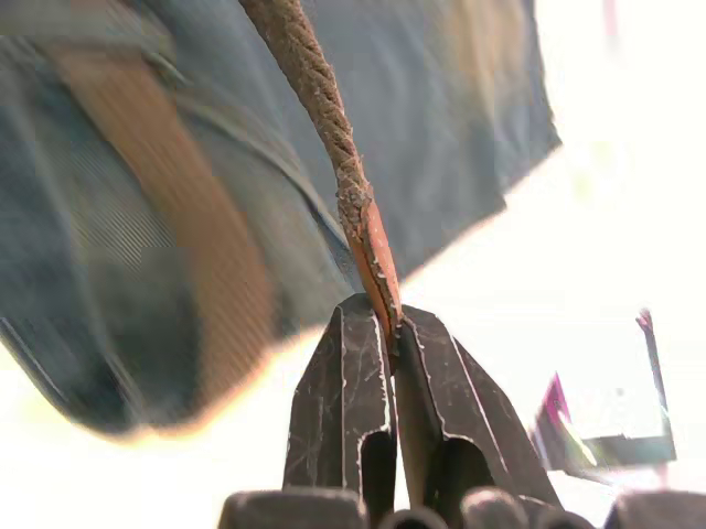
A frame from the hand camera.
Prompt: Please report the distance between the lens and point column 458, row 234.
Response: That's 28.6 centimeters.

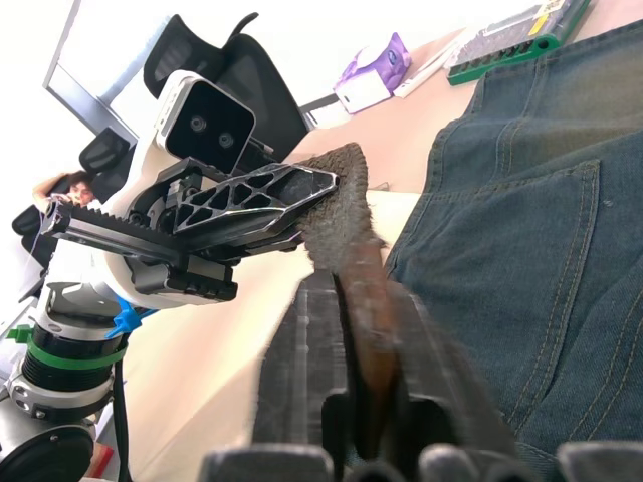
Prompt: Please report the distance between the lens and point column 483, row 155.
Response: That's 38.7 centimeters.

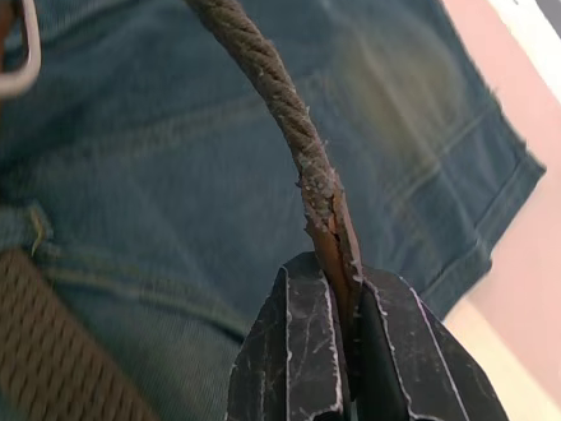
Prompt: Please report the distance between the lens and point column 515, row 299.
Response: That's 34.9 centimeters.

